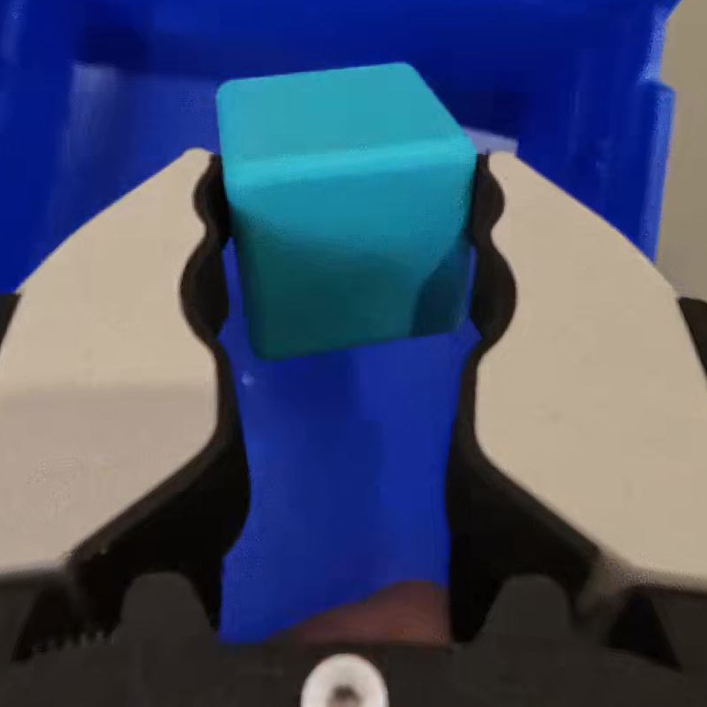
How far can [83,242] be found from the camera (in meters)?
0.10

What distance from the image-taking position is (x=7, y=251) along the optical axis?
0.814 feet

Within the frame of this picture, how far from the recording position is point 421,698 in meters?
0.06

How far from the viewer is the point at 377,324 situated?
0.13 meters

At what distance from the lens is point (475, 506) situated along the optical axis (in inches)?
3.02
